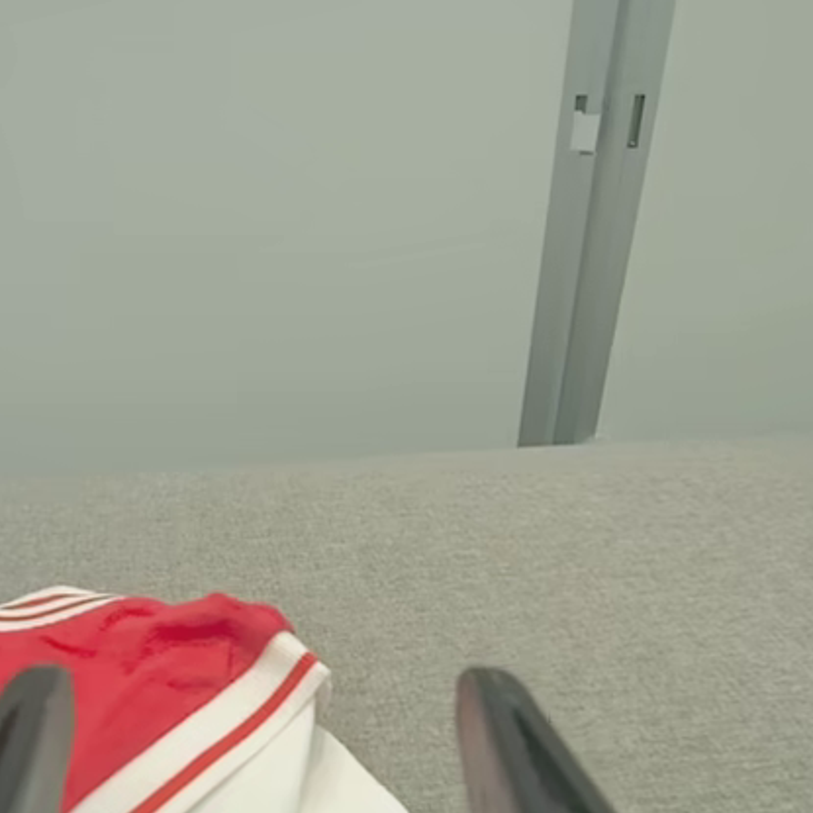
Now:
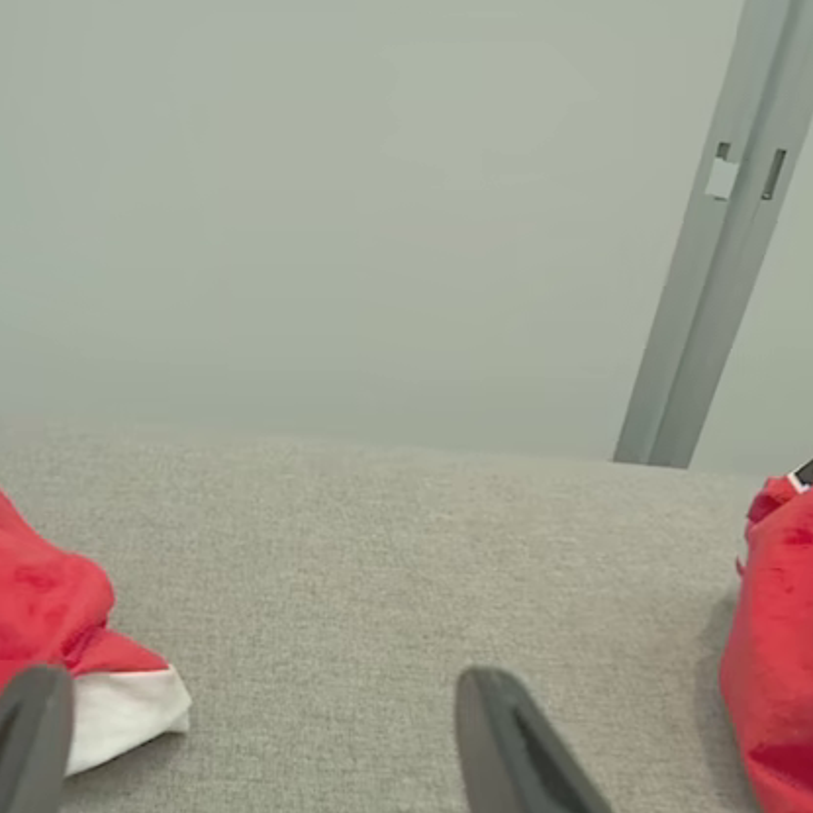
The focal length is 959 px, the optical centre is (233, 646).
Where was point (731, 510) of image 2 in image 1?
[636, 489]
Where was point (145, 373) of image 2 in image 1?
[24, 415]
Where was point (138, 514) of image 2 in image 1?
[0, 596]
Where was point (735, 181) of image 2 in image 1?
[598, 133]
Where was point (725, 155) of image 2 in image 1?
[585, 108]
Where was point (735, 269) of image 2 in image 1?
[613, 223]
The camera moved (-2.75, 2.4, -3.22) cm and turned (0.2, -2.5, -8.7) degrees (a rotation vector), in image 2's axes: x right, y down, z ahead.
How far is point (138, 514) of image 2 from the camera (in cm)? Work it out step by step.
In image 1: (0, 596)
Lens distortion: small
Corrected for the turn = (0, 596) rotated by (-0.2, 2.5, 8.7) degrees = (54, 569)
Shift in x = 54 - 138 = -84 px
Pixels from centre = 54 - 233 = -179 px
Depth = (focal length * move right - pixels from centre * move ahead) / shift = (959 * (-2.75) - (-179) * (-3.22)) / (-84) = (-2637.25 - 576.38) / (-84) = -3213.63 / (-84) = 38.3 cm
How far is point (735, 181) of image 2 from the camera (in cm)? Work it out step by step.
In image 1: (598, 133)
Lens distortion: too large to triangulate
Depth by eye ~ 63.5 cm
